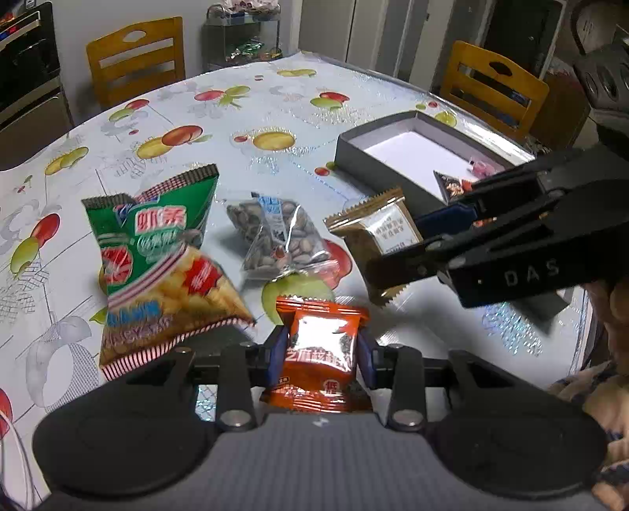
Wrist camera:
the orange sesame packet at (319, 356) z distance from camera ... 5.4 inches
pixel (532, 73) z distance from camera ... 90.8 inches
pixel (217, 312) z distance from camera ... 6.7 inches
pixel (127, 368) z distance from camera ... 5.8 inches
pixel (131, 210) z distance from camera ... 6.0 inches
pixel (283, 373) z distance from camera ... 5.3 inches
